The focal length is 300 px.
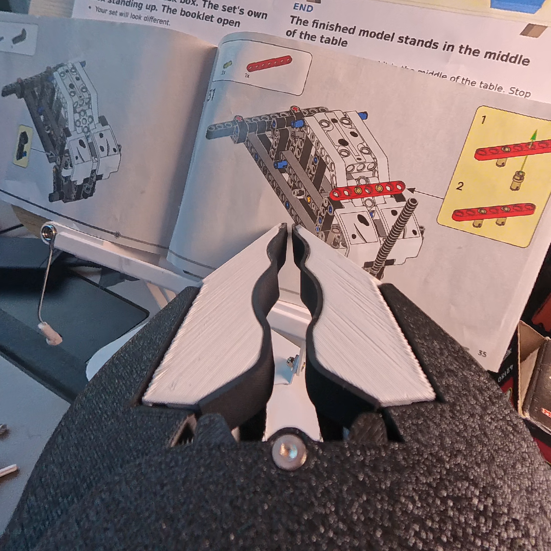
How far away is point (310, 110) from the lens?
0.470ft

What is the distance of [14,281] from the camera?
0.386 m

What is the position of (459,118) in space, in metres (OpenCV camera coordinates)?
(0.086, -0.074, 0.132)

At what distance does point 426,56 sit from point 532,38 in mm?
45

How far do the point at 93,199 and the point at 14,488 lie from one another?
0.693ft

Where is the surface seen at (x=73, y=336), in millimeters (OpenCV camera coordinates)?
(-213, 62, 340)

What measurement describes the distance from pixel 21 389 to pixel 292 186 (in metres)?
0.307

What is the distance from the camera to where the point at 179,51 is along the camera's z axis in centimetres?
16.5

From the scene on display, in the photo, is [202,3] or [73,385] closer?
[202,3]

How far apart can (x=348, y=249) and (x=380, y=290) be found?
6.2 cm

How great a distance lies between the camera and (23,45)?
206mm

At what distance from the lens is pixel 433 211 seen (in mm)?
141

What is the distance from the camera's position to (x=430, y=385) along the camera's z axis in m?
0.066

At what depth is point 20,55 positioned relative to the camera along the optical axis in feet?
0.683

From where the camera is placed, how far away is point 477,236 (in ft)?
0.455

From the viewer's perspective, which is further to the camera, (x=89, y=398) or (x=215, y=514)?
(x=89, y=398)

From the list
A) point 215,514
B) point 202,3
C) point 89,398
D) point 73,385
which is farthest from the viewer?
point 73,385

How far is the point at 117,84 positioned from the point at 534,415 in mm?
297

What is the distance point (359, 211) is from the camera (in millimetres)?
147

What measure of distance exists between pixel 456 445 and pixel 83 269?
1.563ft

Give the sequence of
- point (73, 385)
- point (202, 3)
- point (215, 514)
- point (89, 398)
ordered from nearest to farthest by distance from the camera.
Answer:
1. point (215, 514)
2. point (89, 398)
3. point (202, 3)
4. point (73, 385)

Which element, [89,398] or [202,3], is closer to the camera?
[89,398]

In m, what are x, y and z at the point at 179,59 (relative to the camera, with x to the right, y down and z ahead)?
(-0.054, -0.122, 0.166)
